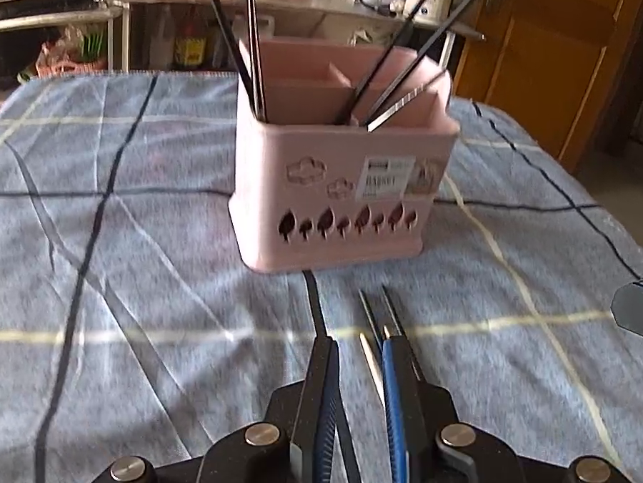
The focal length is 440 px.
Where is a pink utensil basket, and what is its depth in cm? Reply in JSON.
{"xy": [324, 194], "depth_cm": 28.9}
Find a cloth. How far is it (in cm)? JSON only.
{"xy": [66, 310], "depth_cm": 23.2}
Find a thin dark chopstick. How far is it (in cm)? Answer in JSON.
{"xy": [360, 91], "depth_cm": 29.3}
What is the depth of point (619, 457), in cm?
22.7
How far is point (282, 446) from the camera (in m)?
0.077
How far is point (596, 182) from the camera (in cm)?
244.3
